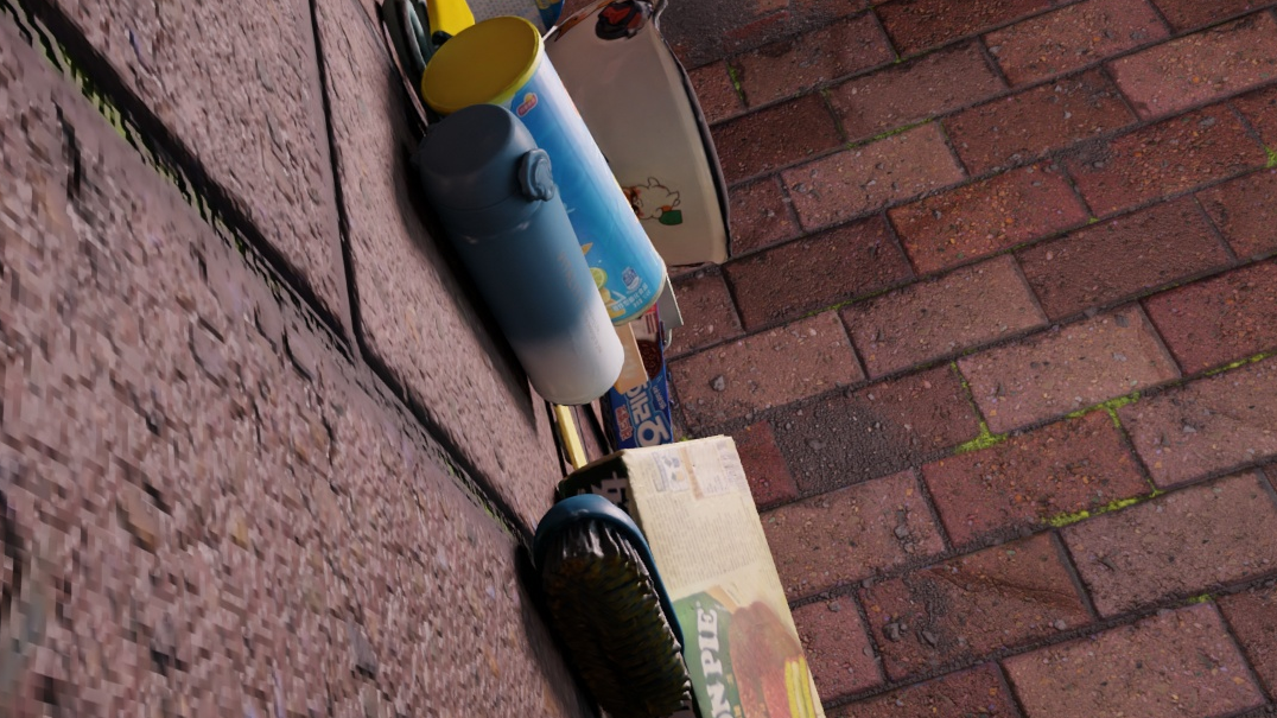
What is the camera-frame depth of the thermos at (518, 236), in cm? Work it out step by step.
Edges: (455, 112), (597, 397)
Real span parallel to the image plane: about 17.8 cm
Span in pixels = sqrt((597 - 455)^2 + (397 - 112)^2) = 318 px
Focal length: about 1090 px
Depth = focal length * real span / span in pixels = 1090 * 17.8 / 318 = 61.0 cm
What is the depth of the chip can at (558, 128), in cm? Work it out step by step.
Edges: (453, 36), (666, 284)
Real span parallel to the image plane: about 19.7 cm
Span in pixels = sqrt((666 - 453)^2 + (284 - 36)^2) = 327 px
Depth = focal length * real span / span in pixels = 1090 * 19.7 / 327 = 65.7 cm
